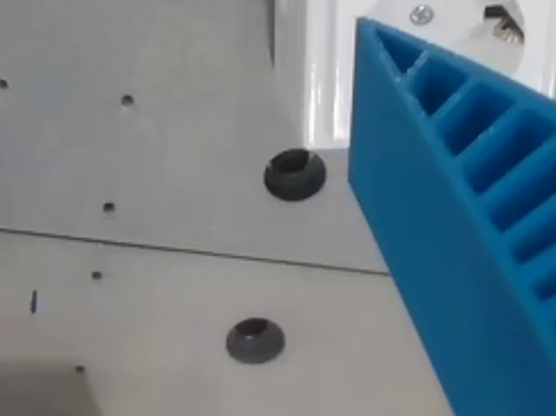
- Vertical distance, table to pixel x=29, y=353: 0.0 centimetres
